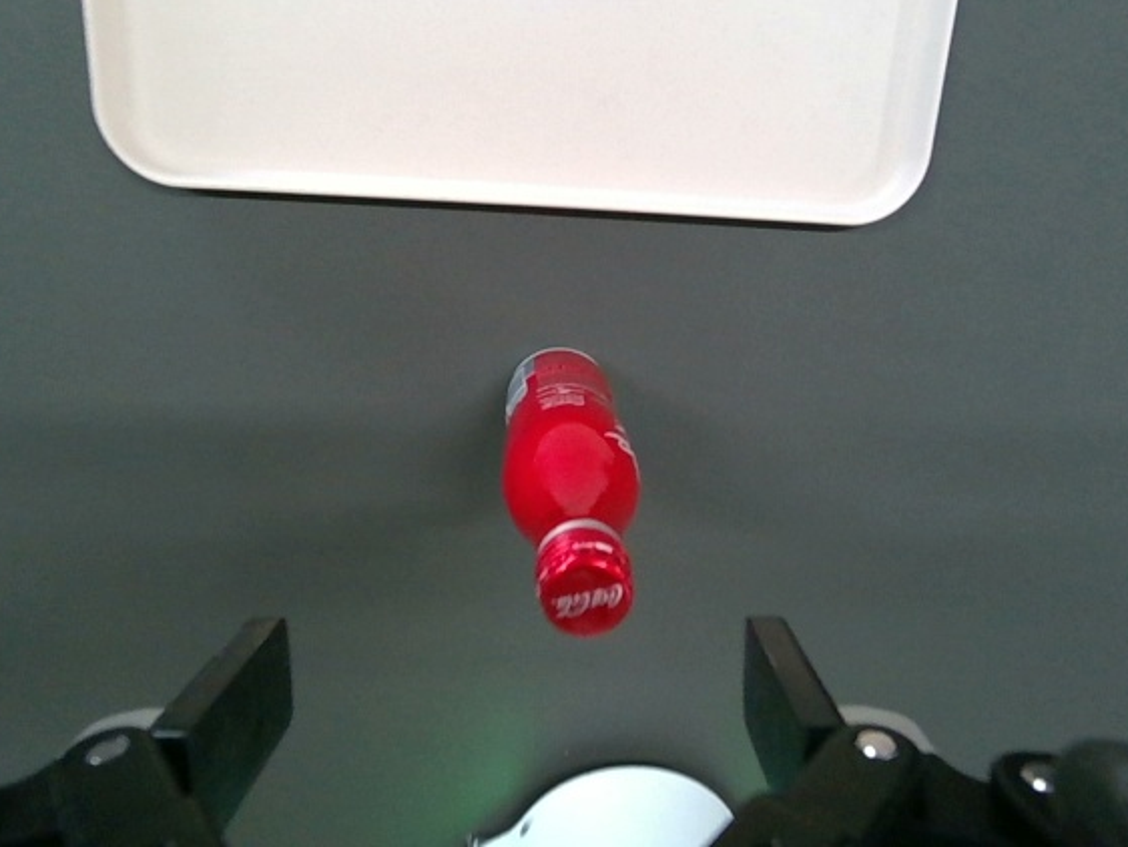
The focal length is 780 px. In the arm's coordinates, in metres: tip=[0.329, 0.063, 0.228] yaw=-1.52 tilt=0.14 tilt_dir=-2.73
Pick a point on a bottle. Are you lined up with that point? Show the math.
Bottle: pixel (571, 478)
Spot straight below the gripper: (514, 349)
Error right in the picture ≈ 0.018 m
Error up in the picture ≈ -0.011 m
Picture right, in the arm's axes = (cos(yaw), sin(yaw)) = (cos(-1.52), sin(-1.52)) = (0.051, -0.999)
Picture up, in the arm's axes = (-sin(yaw), cos(yaw)) = (0.999, 0.051)
Move = error right × picture right + error up × picture up = 0.018 × (0.051, -0.999) + (-0.011) × (0.999, 0.051) = (-0.010, -0.019) m
New position = tip + move = (0.329, 0.063) + (-0.010, -0.019) = (0.319, 0.044) m
Length of the move = √((-0.010)² + (-0.019)²) = 0.021 m
Lined up (within 0.02 m)? 0.021 ≥ 0.02, so no
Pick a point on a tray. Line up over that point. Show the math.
Tray: pixel (508, 45)
Spot straight below the gripper: (514, 349)
Error right in the picture ≈ 0.002 m
Error up in the picture ≈ 0.143 m
Picture right, in the arm's axes = (cos(yaw), sin(yaw)) = (cos(-1.52), sin(-1.52)) = (0.051, -0.999)
Picture up, in the arm's axes = (-sin(yaw), cos(yaw)) = (0.999, 0.051)
Move = error right × picture right + error up × picture up = 0.002 × (0.051, -0.999) + 0.143 × (0.999, 0.051) = (0.143, 0.005) m
New position = tip + move = (0.329, 0.063) + (0.143, 0.005) = (0.472, 0.068) m
Length of the move = √(0.143² + 0.005²) = 0.143 m
Lined up to begin with (within 0.02 m)? 0.143 ≥ 0.02, so no
